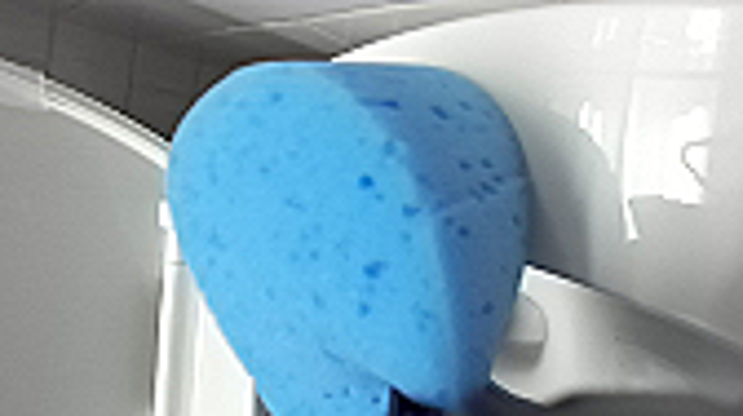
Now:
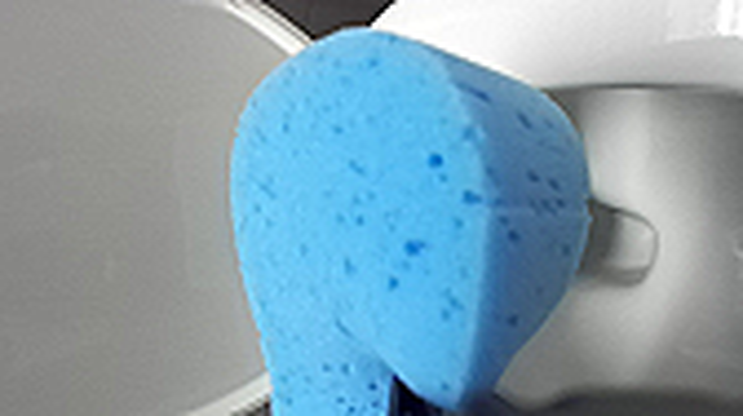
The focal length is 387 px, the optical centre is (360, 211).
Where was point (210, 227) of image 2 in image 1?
[38, 359]
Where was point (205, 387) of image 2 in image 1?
out of view
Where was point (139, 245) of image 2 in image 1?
out of view
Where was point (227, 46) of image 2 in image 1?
[53, 140]
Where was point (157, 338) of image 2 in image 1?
out of view
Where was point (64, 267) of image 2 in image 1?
out of view
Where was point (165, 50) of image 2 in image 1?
out of view
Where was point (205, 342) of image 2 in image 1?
out of view
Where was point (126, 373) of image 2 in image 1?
out of view
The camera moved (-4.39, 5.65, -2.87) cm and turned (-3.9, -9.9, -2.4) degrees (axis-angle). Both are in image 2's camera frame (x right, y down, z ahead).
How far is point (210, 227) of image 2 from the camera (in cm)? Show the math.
Same point in image 1: (38, 359)
Lens distortion: small
Corrected for the turn = (38, 359) rotated by (3.9, 9.9, 2.4) degrees = (138, 304)
Shift in y = 304 − 227 = 77 px
Pixels from centre = 304 − 211 = 93 px
Depth = (focal length × move down − pixels from centre × move ahead) ÷ shift = (387 × 5.65 − 93 × (-2.87)) ÷ 77 = (2186.55 − (-266.91)) ÷ 77 = 2453.46 ÷ 77 = 31.9 cm
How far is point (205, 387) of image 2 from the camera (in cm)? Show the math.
Same point in image 1: out of view, so can't triangulate
Estimated depth ≈ 32.4 cm
